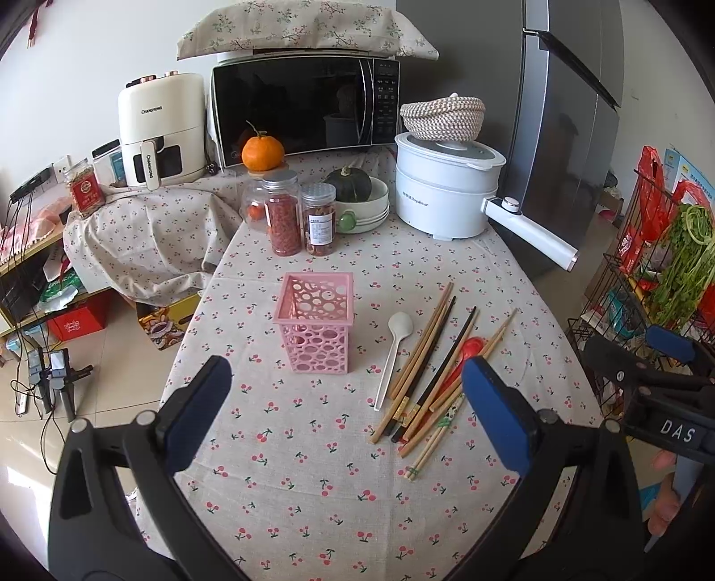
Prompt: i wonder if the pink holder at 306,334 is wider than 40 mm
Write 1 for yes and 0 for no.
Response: 1

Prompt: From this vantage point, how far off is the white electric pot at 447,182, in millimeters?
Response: 443

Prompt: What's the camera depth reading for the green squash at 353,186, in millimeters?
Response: 504

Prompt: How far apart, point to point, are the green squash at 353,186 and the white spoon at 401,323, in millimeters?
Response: 282

